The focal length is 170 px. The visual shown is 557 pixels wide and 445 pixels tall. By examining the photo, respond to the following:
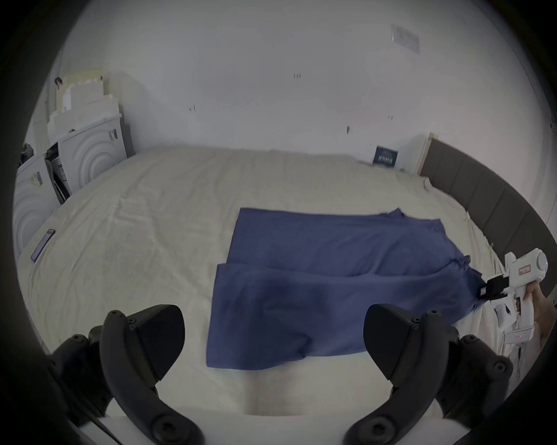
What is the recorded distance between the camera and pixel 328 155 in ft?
3.005

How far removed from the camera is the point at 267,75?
732 mm

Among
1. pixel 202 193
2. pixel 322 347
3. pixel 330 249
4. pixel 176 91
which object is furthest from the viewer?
pixel 176 91

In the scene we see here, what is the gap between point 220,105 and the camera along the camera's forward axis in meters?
0.846

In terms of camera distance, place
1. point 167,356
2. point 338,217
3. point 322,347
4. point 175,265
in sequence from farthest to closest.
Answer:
1. point 338,217
2. point 175,265
3. point 322,347
4. point 167,356

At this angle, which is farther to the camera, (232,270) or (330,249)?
(330,249)

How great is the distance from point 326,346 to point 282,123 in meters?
1.044

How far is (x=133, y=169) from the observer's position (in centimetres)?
63.0

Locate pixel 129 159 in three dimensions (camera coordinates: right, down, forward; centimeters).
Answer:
(-93.7, -39.9, 76.2)

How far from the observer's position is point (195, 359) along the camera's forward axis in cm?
16.5

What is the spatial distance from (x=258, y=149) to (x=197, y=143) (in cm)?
43.1

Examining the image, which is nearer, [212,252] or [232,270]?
[232,270]

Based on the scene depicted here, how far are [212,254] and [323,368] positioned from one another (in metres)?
0.272

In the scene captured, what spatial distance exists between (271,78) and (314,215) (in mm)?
858

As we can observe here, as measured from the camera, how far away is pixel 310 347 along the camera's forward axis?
7.81 inches

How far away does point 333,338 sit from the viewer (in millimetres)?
209

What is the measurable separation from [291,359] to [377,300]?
0.601 ft

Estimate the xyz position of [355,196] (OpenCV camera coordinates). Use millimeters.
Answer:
(258, -86, 534)

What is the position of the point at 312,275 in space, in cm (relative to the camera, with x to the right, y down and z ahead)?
(6.1, 9.6, 29.5)

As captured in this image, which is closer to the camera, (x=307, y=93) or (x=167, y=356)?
(x=167, y=356)

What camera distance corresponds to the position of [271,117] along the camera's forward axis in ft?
2.914

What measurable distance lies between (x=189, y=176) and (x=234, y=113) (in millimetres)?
580

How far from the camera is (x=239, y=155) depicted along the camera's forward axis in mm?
793
